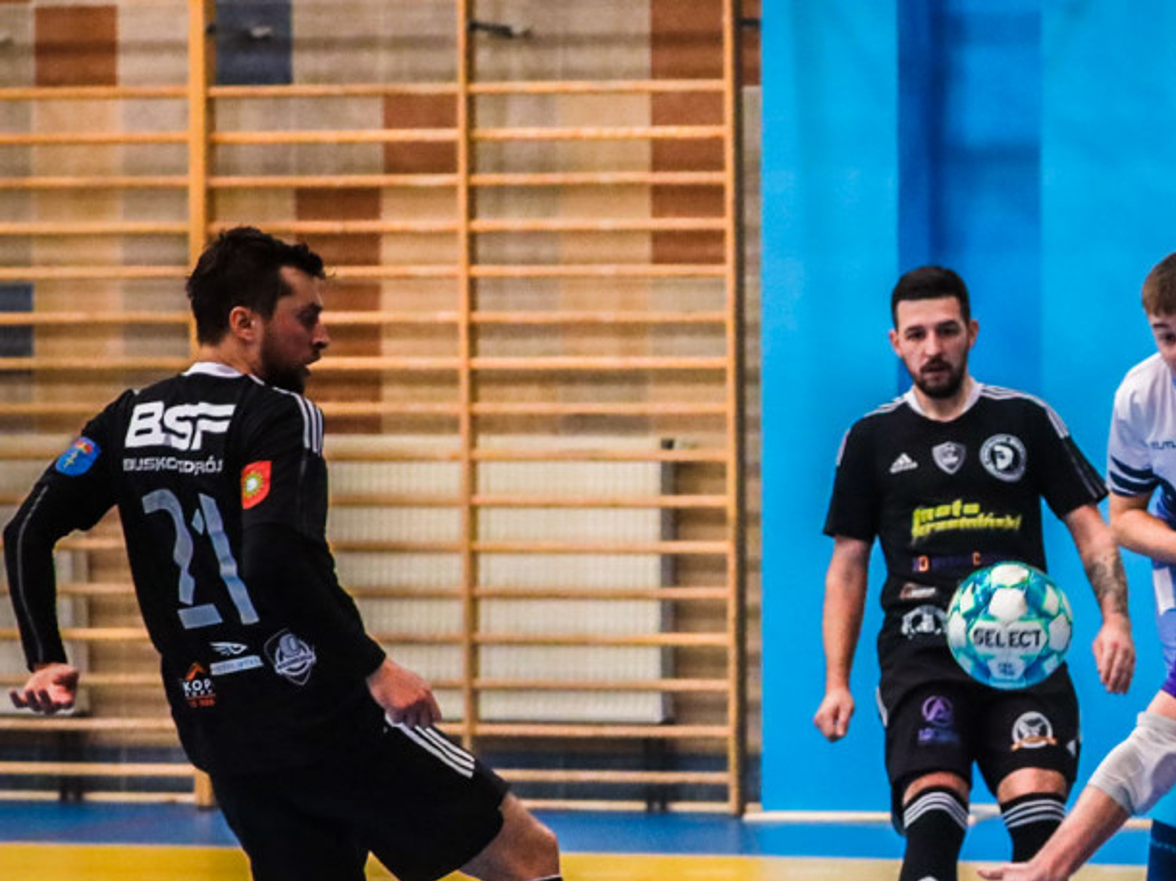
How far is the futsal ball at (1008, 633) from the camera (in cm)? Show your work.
Edge pixels: (1008, 561), (1008, 690)
Real span ≈ 28.8 cm
Span in pixels = 690 − 561 = 129 px
Focal length ≈ 4570 px
Depth = focal length × real span / span in pixels = 4570 × 28.8 / 129 = 1020.3 cm
